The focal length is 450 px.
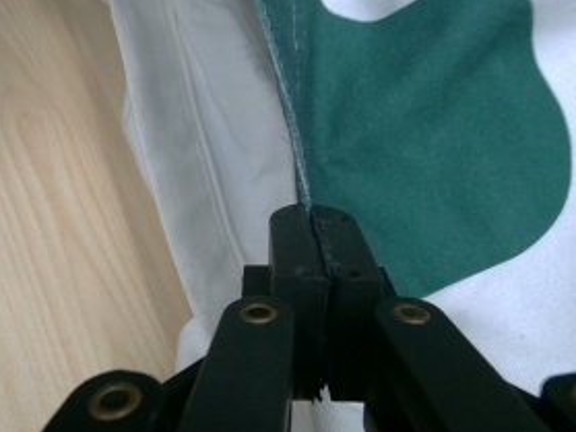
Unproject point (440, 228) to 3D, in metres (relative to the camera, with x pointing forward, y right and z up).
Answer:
(0.148, 0.049, -0.004)

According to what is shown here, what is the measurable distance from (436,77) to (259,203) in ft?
0.269

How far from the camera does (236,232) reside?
181 mm

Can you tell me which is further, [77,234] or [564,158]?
[77,234]

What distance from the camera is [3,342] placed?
162mm

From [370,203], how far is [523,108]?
0.064 m

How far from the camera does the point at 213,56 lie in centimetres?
19.0

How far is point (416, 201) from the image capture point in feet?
0.492

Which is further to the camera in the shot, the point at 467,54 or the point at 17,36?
the point at 17,36

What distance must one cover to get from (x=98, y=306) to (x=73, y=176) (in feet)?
0.184

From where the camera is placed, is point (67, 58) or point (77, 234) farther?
point (67, 58)

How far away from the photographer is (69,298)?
0.563 ft

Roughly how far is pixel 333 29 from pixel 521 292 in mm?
107

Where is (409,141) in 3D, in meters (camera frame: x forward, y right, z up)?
(0.156, 0.042, 0.026)

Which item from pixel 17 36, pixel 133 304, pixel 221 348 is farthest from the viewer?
pixel 17 36

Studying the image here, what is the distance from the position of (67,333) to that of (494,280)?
0.152 meters

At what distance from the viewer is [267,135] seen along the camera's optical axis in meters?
0.191

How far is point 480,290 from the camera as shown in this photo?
139mm

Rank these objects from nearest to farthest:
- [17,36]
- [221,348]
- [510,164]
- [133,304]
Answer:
[221,348], [510,164], [133,304], [17,36]

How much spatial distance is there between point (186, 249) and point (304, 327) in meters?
0.101

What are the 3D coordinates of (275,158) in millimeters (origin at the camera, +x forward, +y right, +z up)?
(190, -5, 24)

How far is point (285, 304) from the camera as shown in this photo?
0.245 feet

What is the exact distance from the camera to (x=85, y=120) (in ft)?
0.637
